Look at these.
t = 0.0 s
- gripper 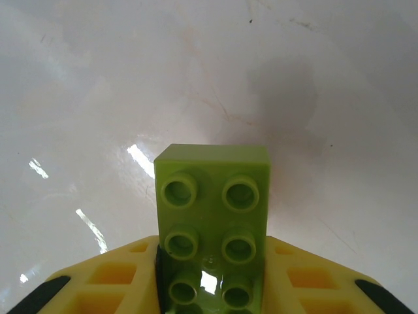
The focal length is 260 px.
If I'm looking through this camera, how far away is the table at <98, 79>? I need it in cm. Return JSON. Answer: {"answer_cm": 13.5}
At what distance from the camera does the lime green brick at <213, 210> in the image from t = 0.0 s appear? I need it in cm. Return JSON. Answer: {"answer_cm": 7.5}
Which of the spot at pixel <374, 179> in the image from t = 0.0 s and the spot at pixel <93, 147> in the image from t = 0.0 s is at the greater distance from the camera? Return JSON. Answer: {"answer": "spot at pixel <93, 147> in the image from t = 0.0 s"}
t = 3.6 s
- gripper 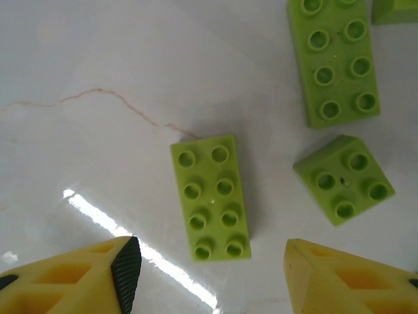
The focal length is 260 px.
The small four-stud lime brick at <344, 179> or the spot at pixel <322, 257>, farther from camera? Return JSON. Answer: {"answer": "small four-stud lime brick at <344, 179>"}
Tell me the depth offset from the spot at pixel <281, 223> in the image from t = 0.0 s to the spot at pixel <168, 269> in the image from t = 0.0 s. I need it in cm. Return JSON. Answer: {"answer_cm": -5.3}
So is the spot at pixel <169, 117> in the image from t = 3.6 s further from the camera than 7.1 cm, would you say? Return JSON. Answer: {"answer": true}
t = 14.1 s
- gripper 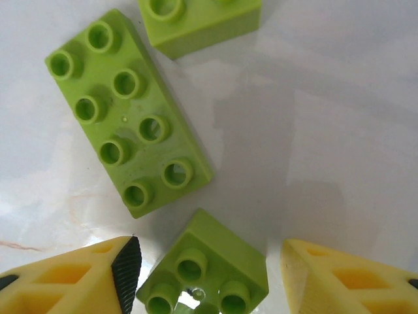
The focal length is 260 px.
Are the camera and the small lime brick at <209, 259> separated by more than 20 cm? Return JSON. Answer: {"answer": false}
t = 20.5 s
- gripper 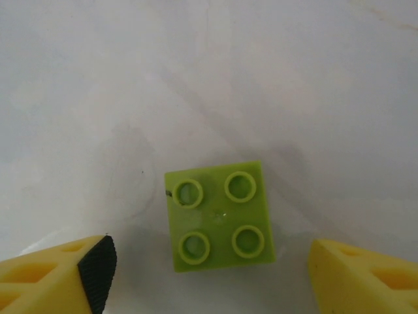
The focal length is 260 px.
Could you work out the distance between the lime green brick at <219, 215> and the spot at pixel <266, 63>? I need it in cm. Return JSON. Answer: {"answer_cm": 6.6}
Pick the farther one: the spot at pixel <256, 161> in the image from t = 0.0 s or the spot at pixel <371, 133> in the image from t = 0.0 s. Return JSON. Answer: {"answer": "spot at pixel <371, 133> in the image from t = 0.0 s"}
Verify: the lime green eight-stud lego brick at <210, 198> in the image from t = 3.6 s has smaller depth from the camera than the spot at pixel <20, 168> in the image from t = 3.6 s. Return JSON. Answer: {"answer": true}
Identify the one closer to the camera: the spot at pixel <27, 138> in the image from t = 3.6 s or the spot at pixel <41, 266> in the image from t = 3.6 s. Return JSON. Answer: {"answer": "spot at pixel <41, 266> in the image from t = 3.6 s"}
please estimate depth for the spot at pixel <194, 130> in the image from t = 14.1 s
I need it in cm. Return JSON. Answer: {"answer_cm": 9.1}
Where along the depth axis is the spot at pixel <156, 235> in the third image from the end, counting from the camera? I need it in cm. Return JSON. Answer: {"answer_cm": 15.5}
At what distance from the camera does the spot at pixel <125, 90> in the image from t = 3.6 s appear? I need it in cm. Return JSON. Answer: {"answer_cm": 14.3}
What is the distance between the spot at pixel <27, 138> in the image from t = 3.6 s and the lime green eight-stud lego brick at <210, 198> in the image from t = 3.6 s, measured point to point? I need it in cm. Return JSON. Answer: {"answer_cm": 11.9}
